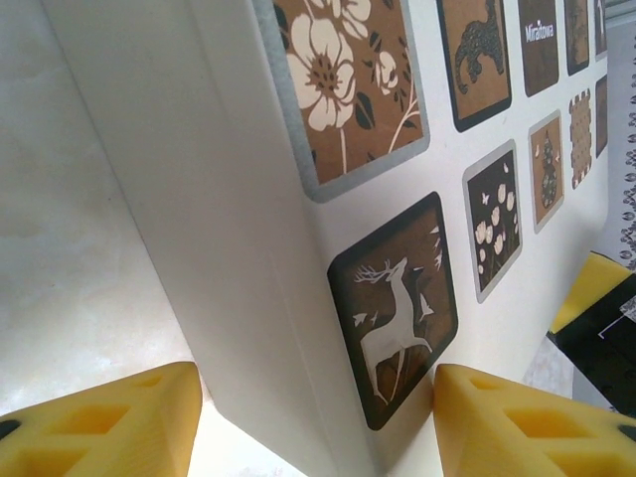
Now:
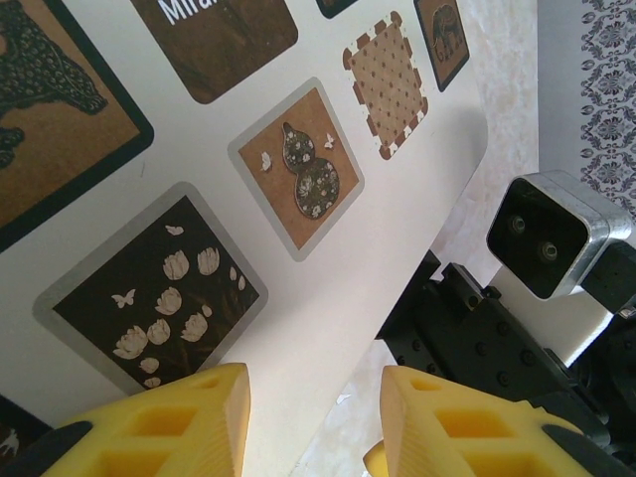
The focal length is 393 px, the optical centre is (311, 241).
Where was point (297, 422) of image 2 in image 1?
[515, 358]
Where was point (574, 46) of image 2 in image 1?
[620, 159]
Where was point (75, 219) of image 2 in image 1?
[479, 123]
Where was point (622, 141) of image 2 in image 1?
out of view
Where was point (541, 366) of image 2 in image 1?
out of view
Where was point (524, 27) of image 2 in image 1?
hidden
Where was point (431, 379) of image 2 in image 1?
on the gripper
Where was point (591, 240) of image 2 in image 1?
out of view
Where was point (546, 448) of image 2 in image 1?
on the gripper
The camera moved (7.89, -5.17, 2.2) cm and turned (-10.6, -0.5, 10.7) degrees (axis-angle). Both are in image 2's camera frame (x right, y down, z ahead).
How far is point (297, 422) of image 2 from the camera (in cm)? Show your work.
Same point in image 1: (515, 358)
Lens distortion: small
Without the rotation = (515, 358) rotated by (10.6, 0.5, -10.7) degrees = (525, 244)
Disparity in x = 525 - 297 = 228 px
Pixels from centre = 525 - 311 = 214 px
Depth = (focal length * move right - pixels from centre * move ahead) / disparity = (393 * 7.89 - 214 * 2.2) / 228 = (3100.77 - 470.8) / 228 = 2629.97 / 228 = 11.5 cm
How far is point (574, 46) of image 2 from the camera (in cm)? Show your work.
Same point in image 1: (620, 159)
Lens distortion: small
Without the rotation = (620, 159) rotated by (10.6, 0.5, -10.7) degrees = (619, 16)
Disparity in x = 619 - 574 = 45 px
Pixels from centre = 619 - 311 = 308 px
Depth = (focal length * move right - pixels from centre * move ahead) / disparity = (393 * 7.89 - 308 * 2.2) / 45 = (3100.77 - 677.6) / 45 = 2423.17 / 45 = 53.8 cm
